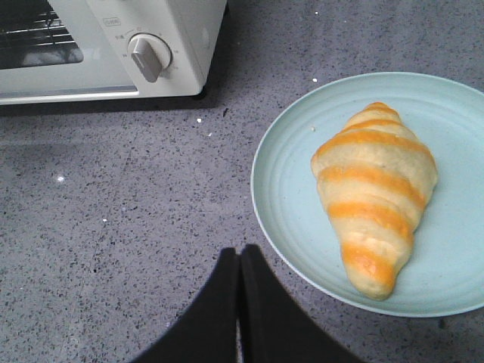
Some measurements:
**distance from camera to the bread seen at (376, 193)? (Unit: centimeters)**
24 centimeters

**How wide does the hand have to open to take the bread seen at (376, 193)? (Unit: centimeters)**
8 centimeters

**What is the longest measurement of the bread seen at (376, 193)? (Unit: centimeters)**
12 centimeters

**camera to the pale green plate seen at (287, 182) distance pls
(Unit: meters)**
0.30 meters

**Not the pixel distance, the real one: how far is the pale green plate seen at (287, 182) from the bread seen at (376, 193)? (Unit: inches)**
3 inches

